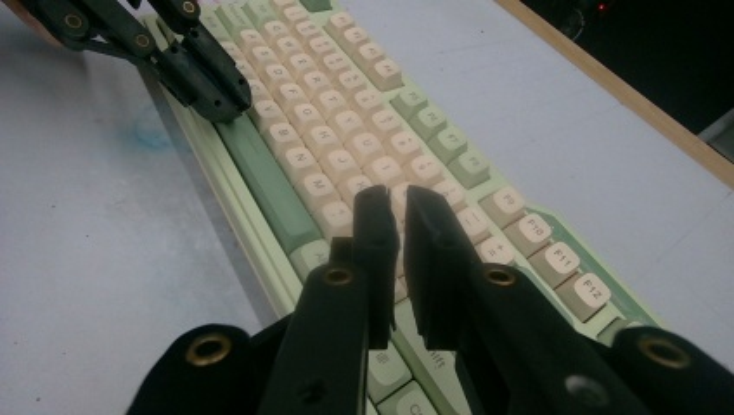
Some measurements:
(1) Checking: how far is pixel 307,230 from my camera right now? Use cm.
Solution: Roughly 16.7 cm.
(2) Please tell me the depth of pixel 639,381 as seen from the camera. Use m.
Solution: 0.055 m from the camera.
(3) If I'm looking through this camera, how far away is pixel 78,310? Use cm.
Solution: 15.2 cm or so.
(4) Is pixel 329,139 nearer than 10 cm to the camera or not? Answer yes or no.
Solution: no
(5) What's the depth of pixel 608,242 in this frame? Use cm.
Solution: Depth: 25.0 cm.
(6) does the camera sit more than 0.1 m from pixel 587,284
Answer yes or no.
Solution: yes
